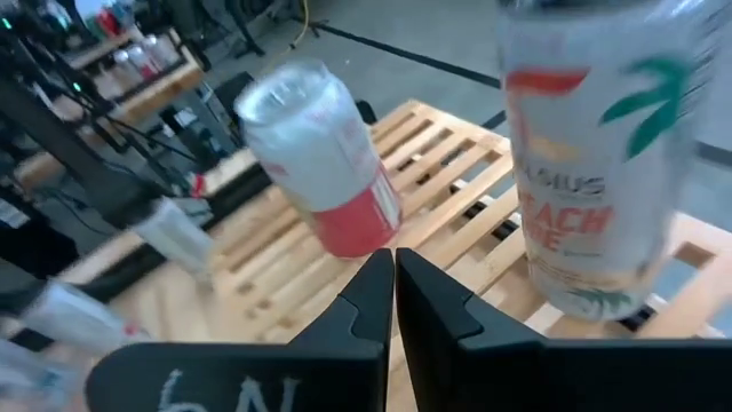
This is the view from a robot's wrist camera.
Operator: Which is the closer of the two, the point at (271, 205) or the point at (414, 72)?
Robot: Of the two, the point at (271, 205) and the point at (414, 72), the one nearest the camera is the point at (271, 205).
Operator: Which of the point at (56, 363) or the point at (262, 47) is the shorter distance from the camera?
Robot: Out of the point at (56, 363) and the point at (262, 47), closest to the camera is the point at (56, 363).
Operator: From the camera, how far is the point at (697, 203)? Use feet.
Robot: The distance between the camera and the point at (697, 203) comes out to 4.0 feet.
